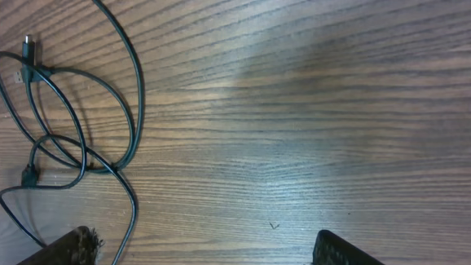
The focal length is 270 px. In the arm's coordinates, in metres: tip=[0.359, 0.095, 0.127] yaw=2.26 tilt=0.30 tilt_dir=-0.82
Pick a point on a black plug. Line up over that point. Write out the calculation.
Black plug: at (30, 172)
Spot straight below the gripper: (259, 119)
Error right in the image ~ -0.275 m
Error up in the image ~ -0.101 m
Image right, in the arm's axes = (cos(yaw), sin(yaw)) = (cos(2.26), sin(2.26)) = (-0.636, 0.772)
Image up, in the arm's axes = (-sin(yaw), cos(yaw)) = (-0.772, -0.636)
Move = error right * image right + error up * image up = -0.275 * (-0.636, 0.772) + (-0.101) * (-0.772, -0.636) = (0.253, -0.148) m
Target = tip + move = (0.359, 0.095) + (0.253, -0.148) = (0.612, -0.053) m
Distance to move = sqrt(0.253**2 + (-0.148)**2) = 0.293 m
Lined up before the move (within 0.02 m)? 0.293 >= 0.02, so no
